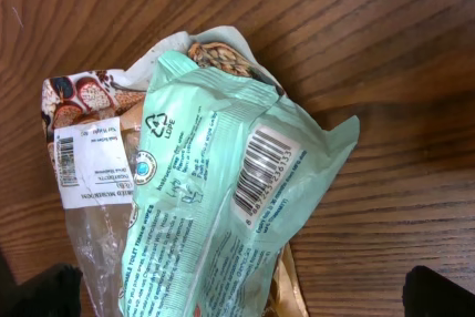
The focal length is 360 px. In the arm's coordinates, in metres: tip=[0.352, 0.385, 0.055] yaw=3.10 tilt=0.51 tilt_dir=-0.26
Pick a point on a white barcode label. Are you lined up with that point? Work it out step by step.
White barcode label: pixel (272, 149)
Spot straight below the gripper: (280, 247)
Error right in the picture ≈ -0.006 m
Error up in the picture ≈ 0.029 m
Picture right, in the arm's axes = (cos(yaw), sin(yaw)) = (cos(3.10), sin(3.10)) = (-0.999, 0.042)
Picture up, in the arm's axes = (-sin(yaw), cos(yaw)) = (-0.042, -0.999)
Move = error right · picture right + error up · picture up = -0.006 · (-0.999, 0.042) + 0.029 · (-0.042, -0.999) = (0.005, -0.029) m
Target = tip + move = (0.352, 0.385) + (0.005, -0.029) = (0.357, 0.356) m
Length of the move = √(0.005² + (-0.029)²) = 0.029 m
Lined up (within 0.02 m)? 0.029 ≥ 0.02, so no
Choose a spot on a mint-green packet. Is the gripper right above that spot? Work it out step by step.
Mint-green packet: pixel (240, 160)
Spot straight below the gripper: (280, 247)
Error right in the picture ≈ -0.017 m
Error up in the picture ≈ 0.023 m
Picture right, in the arm's axes = (cos(yaw), sin(yaw)) = (cos(3.10), sin(3.10)) = (-0.999, 0.042)
Picture up, in the arm's axes = (-sin(yaw), cos(yaw)) = (-0.042, -0.999)
Move = error right · picture right + error up · picture up = -0.017 · (-0.999, 0.042) + 0.023 · (-0.042, -0.999) = (0.016, -0.024) m
Target = tip + move = (0.352, 0.385) + (0.016, -0.024) = (0.368, 0.361) m
Length of the move = √(0.016² + (-0.024)²) = 0.029 m
Lined up (within 0.02 m)? 0.029 ≥ 0.02, so no
